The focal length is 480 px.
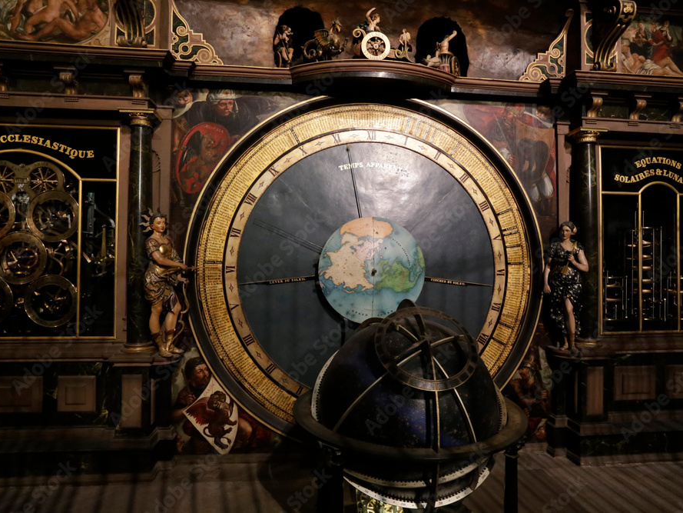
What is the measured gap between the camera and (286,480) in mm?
4075

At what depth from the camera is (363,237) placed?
443cm

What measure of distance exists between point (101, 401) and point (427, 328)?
9.76 ft

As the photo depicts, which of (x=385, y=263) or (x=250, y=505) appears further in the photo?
(x=385, y=263)

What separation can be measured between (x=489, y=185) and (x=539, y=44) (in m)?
1.59

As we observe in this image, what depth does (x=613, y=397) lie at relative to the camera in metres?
4.60

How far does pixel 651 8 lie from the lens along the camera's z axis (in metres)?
4.69

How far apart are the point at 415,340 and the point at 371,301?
5.27 ft

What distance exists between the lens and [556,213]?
472 cm

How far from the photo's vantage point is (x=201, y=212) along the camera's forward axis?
14.6 feet

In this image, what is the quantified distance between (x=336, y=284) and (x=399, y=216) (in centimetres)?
92

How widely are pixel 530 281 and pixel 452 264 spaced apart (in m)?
0.79

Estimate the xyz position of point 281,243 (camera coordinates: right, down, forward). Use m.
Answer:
(-0.56, -0.12, 4.53)

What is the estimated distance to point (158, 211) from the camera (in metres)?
4.35

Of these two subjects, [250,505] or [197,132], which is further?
[197,132]

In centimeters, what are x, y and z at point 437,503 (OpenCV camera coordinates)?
(56, 143, 278)

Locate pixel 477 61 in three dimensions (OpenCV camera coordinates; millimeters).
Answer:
(1393, -1990, 4883)

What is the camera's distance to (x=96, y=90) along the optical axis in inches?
163

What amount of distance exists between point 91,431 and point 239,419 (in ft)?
4.04

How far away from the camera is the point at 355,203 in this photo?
4604 mm

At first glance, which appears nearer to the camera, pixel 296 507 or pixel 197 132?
pixel 296 507
